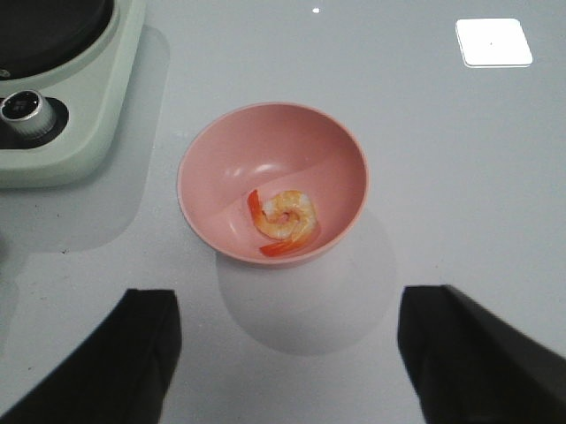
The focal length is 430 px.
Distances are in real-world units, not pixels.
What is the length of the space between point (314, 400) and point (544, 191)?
250 millimetres

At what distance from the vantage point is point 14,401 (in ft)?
0.967

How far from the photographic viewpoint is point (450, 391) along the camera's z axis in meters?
0.082

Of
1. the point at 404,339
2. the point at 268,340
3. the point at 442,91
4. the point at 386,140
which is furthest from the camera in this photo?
the point at 442,91

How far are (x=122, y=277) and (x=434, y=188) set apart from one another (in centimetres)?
26.1

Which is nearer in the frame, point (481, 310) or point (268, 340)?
point (481, 310)

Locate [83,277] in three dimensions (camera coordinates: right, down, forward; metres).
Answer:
(-0.151, 0.059, 0.337)

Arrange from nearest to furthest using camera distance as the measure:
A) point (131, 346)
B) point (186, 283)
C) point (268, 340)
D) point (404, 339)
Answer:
point (131, 346) < point (404, 339) < point (268, 340) < point (186, 283)

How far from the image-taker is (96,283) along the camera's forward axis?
1.097 feet

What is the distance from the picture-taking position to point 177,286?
1.087 feet

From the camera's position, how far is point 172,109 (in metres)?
0.421

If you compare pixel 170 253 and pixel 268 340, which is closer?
pixel 268 340

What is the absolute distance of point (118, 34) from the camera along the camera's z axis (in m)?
0.389

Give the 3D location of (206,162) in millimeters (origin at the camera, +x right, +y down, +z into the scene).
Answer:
(-56, -30, 333)

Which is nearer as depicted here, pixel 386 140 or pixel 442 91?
pixel 386 140

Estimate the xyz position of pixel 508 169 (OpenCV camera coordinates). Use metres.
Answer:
(0.193, -0.028, 0.373)

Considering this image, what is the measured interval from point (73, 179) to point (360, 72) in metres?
0.282

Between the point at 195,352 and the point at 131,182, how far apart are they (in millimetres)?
159

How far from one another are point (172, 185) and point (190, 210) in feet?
0.277

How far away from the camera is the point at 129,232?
35.5 centimetres

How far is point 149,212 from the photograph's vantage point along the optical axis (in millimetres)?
365

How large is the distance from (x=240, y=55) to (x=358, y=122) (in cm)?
14.7

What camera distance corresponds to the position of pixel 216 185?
342 mm
